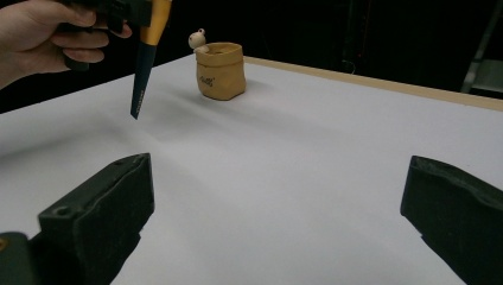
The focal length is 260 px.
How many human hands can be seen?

Just one

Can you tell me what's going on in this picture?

A hand holds a tool with a dark, pointed blade over a pale table, with a small tan container behind it and two dark gripper jaws in the foreground.

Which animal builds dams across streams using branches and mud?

The beaver

How wide is the pot near x=221, y=70, for grasping purposes?

about 3.0 in

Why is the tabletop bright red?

It isn't red; it's white.

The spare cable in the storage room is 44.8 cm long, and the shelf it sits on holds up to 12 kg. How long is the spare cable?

The spare cable is 44.8 cm long.

